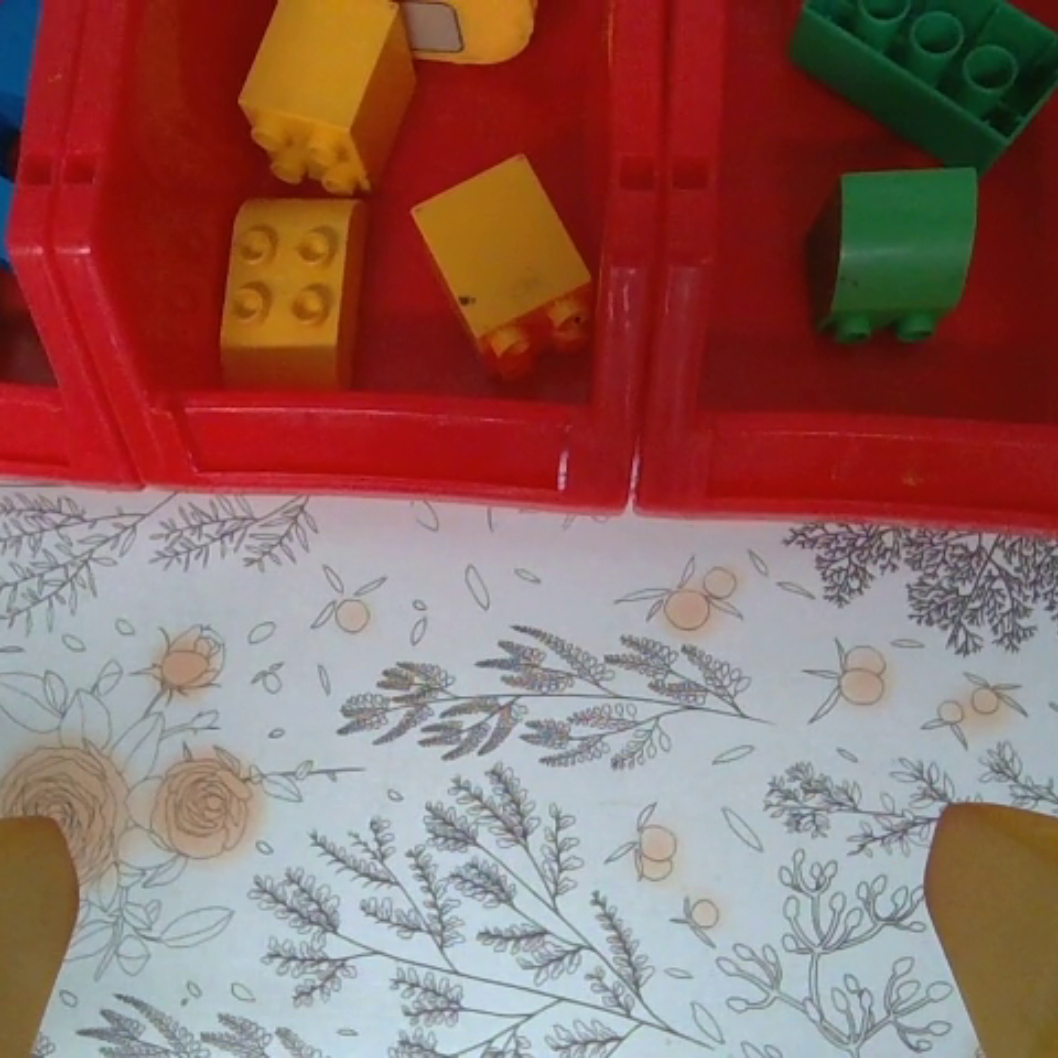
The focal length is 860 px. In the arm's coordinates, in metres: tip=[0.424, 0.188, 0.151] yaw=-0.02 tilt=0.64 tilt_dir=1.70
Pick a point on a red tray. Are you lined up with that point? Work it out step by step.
Red tray: at (378, 444)
Going straight down, the gripper lands at: (553, 764)
Error right in the picture ≈ -0.037 m
Error up in the picture ≈ 0.075 m
Picture right, in the arm's axes = (cos(yaw), sin(yaw)) = (cos(-0.02), sin(-0.02)) = (1.000, -0.020)
Picture up, in the arm's axes = (-sin(yaw), cos(yaw)) = (0.020, 1.000)
Move = error right × picture right + error up × picture up = -0.037 × (1.000, -0.020) + 0.075 × (0.020, 1.000) = (-0.035, 0.076) m
Goal = tip + move = (0.424, 0.188) + (-0.035, 0.076) = (0.389, 0.264) m
Length of the move = √((-0.035)² + 0.076²) = 0.084 m
Lined up (within 0.02 m)? 0.084 ≥ 0.02, so no
